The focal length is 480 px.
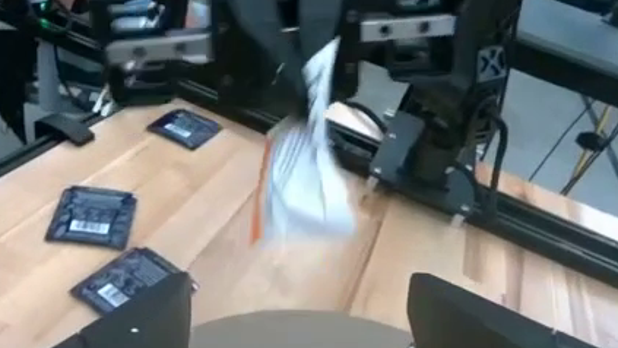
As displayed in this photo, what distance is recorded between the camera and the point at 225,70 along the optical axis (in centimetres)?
22.6

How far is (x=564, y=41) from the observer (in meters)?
0.885

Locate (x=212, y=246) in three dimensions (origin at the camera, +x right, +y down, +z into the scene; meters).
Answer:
(-0.088, 0.066, 0.418)

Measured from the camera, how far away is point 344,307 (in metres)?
0.405

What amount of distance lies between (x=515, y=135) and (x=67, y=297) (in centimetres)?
308.7

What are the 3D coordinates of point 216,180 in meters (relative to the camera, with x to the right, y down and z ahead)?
(-0.100, 0.008, 0.503)

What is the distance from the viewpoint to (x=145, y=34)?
0.231 metres

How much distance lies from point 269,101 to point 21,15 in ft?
2.052

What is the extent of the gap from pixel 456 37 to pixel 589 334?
374 millimetres

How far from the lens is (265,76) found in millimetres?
203

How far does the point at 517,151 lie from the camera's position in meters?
2.861

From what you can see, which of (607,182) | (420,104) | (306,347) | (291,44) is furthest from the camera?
(607,182)

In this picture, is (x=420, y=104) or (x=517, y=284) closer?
(x=517, y=284)

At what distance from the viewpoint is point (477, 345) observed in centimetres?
8.1

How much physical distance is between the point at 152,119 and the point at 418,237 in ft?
1.114

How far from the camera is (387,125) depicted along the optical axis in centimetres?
73.6

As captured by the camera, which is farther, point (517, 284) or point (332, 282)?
point (517, 284)

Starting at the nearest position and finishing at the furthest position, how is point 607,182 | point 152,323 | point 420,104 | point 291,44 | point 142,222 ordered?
point 152,323, point 291,44, point 142,222, point 420,104, point 607,182

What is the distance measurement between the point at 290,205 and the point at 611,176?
3.768m

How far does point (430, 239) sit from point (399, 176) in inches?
3.38

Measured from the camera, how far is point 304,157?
0.168 meters

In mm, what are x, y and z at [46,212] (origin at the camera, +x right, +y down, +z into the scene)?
(-229, 33, 389)
